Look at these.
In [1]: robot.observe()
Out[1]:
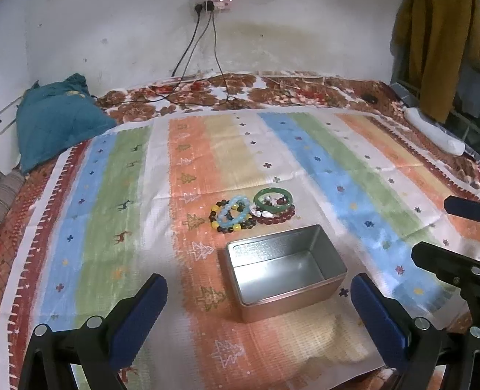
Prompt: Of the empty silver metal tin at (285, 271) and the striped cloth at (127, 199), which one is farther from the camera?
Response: Checking the striped cloth at (127, 199) against the empty silver metal tin at (285, 271), the farther from the camera turns out to be the striped cloth.

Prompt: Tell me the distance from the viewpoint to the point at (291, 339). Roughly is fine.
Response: In camera coordinates, the point at (291, 339) has a depth of 24 centimeters.

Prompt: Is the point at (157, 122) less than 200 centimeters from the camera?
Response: yes

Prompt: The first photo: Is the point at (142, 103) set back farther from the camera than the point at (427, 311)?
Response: yes

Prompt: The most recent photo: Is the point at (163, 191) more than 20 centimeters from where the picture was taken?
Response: yes

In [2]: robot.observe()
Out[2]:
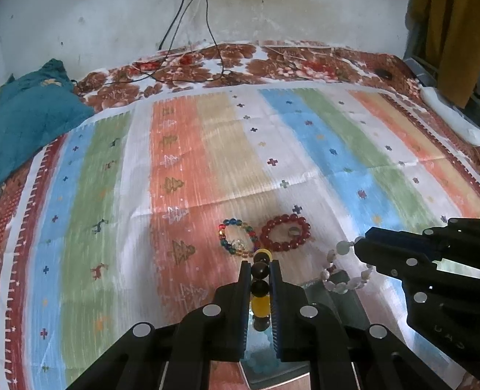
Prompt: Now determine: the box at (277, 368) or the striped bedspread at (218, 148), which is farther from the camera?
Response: Out of the box at (277, 368) and the striped bedspread at (218, 148), the one further from the camera is the striped bedspread.

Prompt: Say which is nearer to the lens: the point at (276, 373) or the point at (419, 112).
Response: Looking at the point at (276, 373) and the point at (419, 112), what sits nearer the lens is the point at (276, 373).

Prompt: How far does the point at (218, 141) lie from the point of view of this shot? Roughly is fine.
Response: The depth of the point at (218, 141) is 47 centimeters.

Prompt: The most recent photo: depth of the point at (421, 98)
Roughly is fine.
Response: The camera's distance to the point at (421, 98) comes out to 77 centimeters.

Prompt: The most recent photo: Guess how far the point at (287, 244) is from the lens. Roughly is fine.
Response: The estimated depth of the point at (287, 244) from the camera is 31 centimeters.

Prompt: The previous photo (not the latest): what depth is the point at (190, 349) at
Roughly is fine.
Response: Looking through the camera, the point at (190, 349) is about 23 centimeters away.

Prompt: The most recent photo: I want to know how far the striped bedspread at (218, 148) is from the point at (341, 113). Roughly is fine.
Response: The vector from the striped bedspread at (218, 148) to the point at (341, 113) has a length of 38 centimeters.

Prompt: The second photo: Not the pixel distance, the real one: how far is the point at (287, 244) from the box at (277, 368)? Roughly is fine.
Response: A straight line from the point at (287, 244) to the box at (277, 368) would be 17 centimeters long.

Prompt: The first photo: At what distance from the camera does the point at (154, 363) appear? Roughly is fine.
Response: Measured from the camera, the point at (154, 363) is 21 centimeters away.

